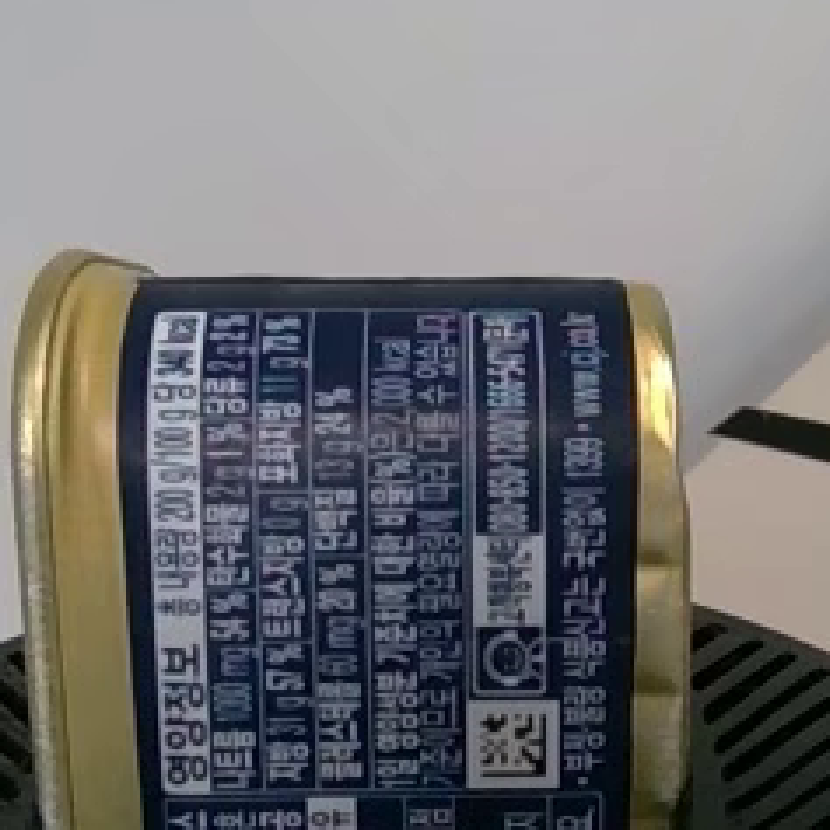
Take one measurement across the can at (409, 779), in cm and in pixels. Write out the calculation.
True span ~ 4.7 cm
Opposite edges: (42, 808), (684, 759)
Apparent span = sqrt((684 - 42)**2 + (808 - 759)**2) = 644 px
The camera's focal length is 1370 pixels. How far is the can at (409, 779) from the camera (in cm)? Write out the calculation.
Distance = focal length * true span / apparent span = 1370 * 4.7 / 644 = 10.0 cm
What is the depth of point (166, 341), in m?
0.097
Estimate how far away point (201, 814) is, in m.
0.100
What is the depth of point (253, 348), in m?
0.097
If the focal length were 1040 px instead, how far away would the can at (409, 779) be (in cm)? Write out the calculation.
Distance = focal length * true span / apparent span = 1040 * 4.7 / 644 = 7.6 cm
